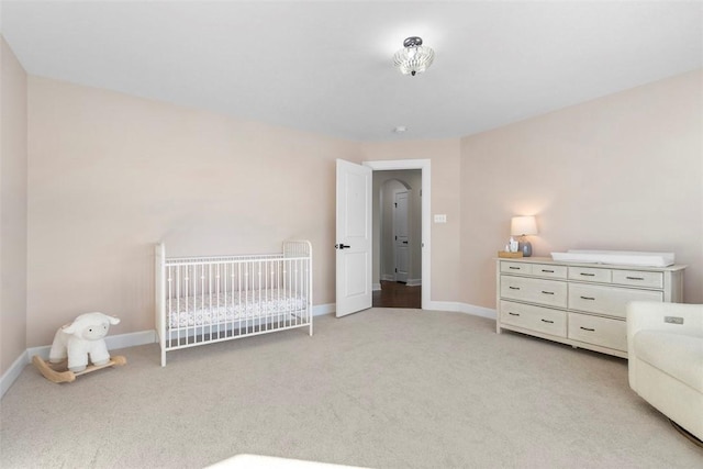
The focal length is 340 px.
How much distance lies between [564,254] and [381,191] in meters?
4.20

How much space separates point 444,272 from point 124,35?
3.86 meters

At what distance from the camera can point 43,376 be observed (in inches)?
90.8

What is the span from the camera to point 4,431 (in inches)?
66.4

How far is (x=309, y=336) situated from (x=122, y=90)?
2733 mm

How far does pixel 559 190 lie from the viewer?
331cm

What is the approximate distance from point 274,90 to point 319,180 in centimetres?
144

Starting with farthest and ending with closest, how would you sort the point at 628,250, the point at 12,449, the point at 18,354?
1. the point at 628,250
2. the point at 18,354
3. the point at 12,449

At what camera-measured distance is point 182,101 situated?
10.2ft

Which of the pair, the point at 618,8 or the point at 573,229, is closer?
the point at 618,8

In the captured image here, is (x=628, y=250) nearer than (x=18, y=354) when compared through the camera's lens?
No

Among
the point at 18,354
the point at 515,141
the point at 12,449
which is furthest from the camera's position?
the point at 515,141

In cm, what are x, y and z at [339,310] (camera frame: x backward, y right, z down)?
(-395, -14, 89)

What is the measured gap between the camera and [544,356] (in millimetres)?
2727

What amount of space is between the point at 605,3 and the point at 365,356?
2.70 m

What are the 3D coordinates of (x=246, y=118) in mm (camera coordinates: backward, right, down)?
(-3555, -1113, -1235)

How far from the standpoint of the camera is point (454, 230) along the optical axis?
4309mm

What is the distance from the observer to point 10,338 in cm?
222

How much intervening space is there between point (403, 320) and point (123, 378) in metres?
2.66

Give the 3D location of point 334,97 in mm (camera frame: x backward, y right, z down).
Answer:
(-2982, -152, -1222)

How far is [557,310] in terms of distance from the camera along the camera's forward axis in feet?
9.56

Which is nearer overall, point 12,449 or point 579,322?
point 12,449

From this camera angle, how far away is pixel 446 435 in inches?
65.4
